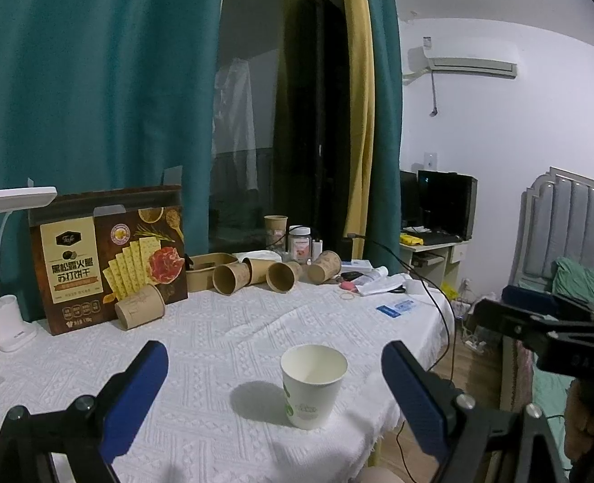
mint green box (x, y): not found
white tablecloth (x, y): column 213, row 341
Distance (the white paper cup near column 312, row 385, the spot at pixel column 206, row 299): 42 cm
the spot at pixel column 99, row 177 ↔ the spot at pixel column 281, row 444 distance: 62 cm
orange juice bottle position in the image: not in view
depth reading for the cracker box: 44 cm
